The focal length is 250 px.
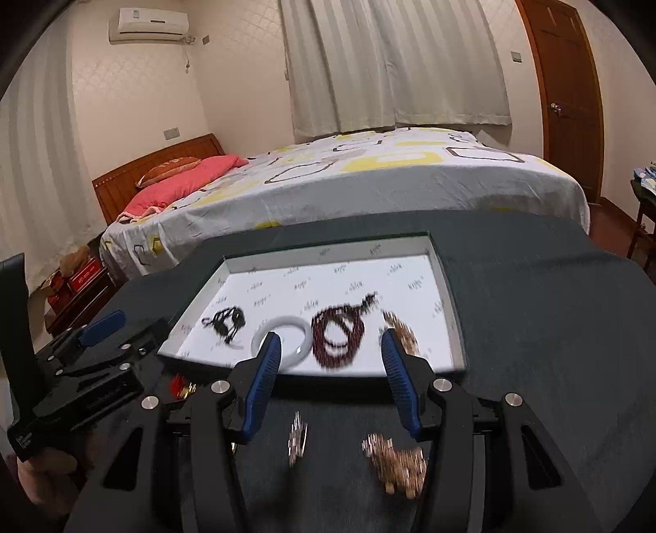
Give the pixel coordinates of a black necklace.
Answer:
(226, 320)

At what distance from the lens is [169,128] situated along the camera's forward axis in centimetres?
150.0

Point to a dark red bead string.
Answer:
(338,336)

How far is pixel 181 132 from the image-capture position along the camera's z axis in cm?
162.1

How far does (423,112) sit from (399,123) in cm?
20.1

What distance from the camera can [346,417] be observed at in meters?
0.18

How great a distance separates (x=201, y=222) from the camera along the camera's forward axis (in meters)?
0.71

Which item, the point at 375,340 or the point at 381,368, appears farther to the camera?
the point at 375,340

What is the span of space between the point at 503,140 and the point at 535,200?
1.57 metres

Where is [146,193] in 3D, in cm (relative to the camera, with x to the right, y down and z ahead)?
(-106.1, -47.1, 110.2)

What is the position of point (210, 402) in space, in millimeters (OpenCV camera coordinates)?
(-39, 40, 66)

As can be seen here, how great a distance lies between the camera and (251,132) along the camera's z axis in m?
1.89

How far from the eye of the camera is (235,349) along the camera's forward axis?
263 millimetres

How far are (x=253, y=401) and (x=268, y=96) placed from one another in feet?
7.46

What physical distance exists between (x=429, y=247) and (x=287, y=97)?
79.06 inches

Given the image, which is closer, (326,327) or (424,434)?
(424,434)

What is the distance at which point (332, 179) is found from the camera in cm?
55.2

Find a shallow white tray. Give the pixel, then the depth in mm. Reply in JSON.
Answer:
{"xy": [451, 328], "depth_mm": 210}

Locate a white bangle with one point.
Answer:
(287, 324)

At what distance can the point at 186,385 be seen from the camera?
0.740 ft

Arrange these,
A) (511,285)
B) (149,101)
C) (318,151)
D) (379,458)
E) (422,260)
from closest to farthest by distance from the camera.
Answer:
(379,458) < (511,285) < (422,260) < (318,151) < (149,101)
